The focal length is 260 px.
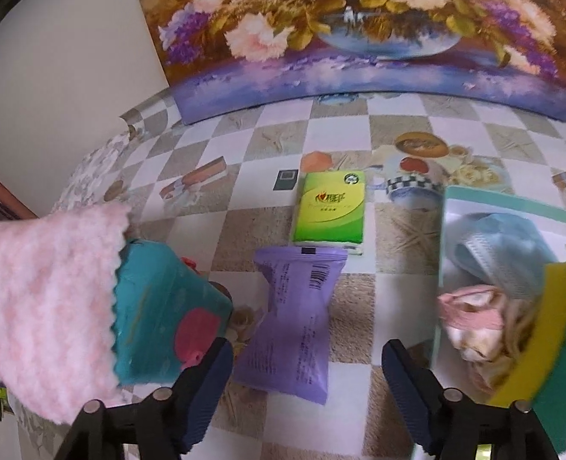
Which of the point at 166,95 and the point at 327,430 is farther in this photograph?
the point at 166,95

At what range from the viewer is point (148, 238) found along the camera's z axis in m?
0.268

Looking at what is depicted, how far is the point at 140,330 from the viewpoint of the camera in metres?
0.107

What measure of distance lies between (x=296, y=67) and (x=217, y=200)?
197 mm

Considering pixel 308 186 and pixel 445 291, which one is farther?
pixel 308 186

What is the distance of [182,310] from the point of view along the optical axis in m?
0.133

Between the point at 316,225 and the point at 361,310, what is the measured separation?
0.065 meters

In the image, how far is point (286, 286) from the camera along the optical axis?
0.497ft

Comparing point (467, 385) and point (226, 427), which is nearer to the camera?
point (467, 385)

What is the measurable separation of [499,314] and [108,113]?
739 mm

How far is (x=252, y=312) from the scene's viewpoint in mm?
185

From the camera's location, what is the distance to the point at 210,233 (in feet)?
0.782

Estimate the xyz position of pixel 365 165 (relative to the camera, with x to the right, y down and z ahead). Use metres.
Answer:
(0.072, -0.060, 0.224)

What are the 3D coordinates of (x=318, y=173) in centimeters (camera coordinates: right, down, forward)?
(2.7, -4.5, 20.5)

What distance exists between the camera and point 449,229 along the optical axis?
16.3 cm

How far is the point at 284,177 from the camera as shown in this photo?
245 mm

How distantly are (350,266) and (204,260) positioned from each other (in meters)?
0.126

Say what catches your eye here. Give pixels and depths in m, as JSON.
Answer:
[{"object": "purple packet", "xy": [295, 320], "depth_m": 0.145}, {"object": "green tissue pack", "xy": [330, 213], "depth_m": 0.179}, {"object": "pink cloth", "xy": [472, 316], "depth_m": 0.098}, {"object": "teal-rimmed white tray", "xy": [514, 209], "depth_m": 0.140}, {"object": "blue mask", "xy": [496, 248], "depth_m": 0.119}]
